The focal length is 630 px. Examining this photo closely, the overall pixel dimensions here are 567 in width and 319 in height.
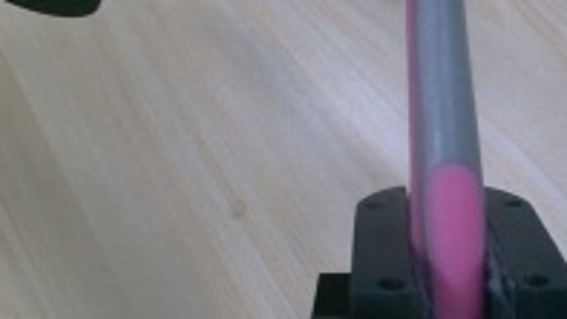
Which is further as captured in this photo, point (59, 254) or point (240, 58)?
point (240, 58)

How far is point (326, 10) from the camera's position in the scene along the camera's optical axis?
234mm

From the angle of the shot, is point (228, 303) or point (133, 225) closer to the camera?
point (228, 303)

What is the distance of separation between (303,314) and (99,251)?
0.071 metres

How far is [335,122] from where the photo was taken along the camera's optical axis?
20.7 centimetres

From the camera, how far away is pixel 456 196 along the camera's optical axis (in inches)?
2.72

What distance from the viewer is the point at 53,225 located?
21.6cm

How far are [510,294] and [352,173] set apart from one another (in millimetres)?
132

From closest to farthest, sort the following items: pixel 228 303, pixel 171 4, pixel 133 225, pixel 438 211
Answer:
pixel 438 211 → pixel 228 303 → pixel 133 225 → pixel 171 4

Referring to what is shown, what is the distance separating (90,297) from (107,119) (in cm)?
6.6

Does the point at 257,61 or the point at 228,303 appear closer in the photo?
the point at 228,303

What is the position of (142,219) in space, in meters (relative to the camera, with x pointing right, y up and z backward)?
(-0.044, -0.020, -0.208)

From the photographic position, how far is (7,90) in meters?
0.254

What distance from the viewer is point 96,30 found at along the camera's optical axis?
10.21 inches

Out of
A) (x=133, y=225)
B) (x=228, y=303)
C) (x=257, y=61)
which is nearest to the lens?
(x=228, y=303)

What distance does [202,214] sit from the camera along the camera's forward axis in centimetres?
20.3

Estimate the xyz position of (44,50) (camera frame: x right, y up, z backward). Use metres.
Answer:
(-0.090, 0.041, -0.261)

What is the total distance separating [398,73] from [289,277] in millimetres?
78

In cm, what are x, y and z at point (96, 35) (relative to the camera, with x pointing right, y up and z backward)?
(-7.0, 4.7, -25.7)

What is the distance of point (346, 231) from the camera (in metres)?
0.186

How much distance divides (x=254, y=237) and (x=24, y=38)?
137 mm

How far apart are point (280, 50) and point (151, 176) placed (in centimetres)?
6.3

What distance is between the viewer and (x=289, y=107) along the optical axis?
0.706 ft
